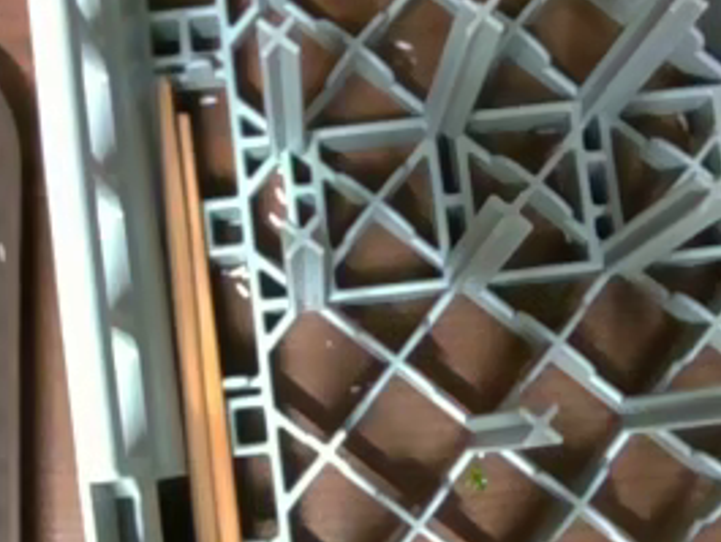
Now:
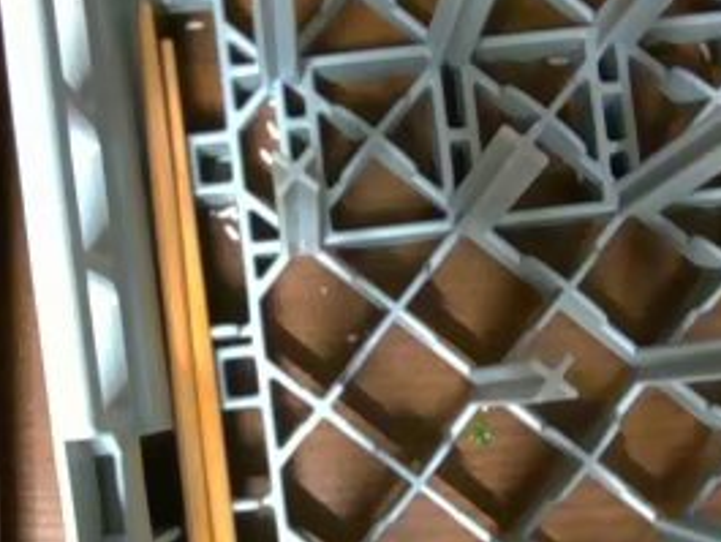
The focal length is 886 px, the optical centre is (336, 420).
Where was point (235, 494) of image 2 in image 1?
[245, 536]
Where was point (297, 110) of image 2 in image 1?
[304, 178]
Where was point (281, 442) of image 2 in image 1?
[288, 486]
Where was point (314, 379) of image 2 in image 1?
[319, 427]
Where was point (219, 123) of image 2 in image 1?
[230, 190]
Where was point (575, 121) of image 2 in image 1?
[562, 187]
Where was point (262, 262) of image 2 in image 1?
[271, 318]
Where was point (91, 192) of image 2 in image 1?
[114, 253]
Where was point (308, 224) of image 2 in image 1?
[314, 283]
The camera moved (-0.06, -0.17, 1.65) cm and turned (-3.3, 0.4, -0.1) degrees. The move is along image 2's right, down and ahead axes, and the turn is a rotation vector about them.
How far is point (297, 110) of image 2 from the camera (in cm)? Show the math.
In image 1: (304, 178)
Lens distortion: small
Without the rotation = (304, 178) rotated by (3.3, -0.4, 0.1) degrees = (298, 122)
Parallax in y = 122 − 110 = 12 px
Pixels from centre = 122 − 420 = -298 px
Depth = (focal length × move down − pixels from centre × move ahead) ÷ parallax = (886 × (-0.17) − (-298) × 1.65) ÷ 12 = (-150.62 − (-491.7)) ÷ 12 = 341.08 ÷ 12 = 28.4 cm
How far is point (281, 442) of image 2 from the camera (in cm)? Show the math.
In image 1: (288, 486)
Lens distortion: small
Without the rotation = (288, 486) rotated by (3.3, -0.4, 0.1) degrees = (282, 435)
Parallax in y = 435 − 442 = -7 px, too small to triangulate
Depth by eye ≈ 28.4 cm
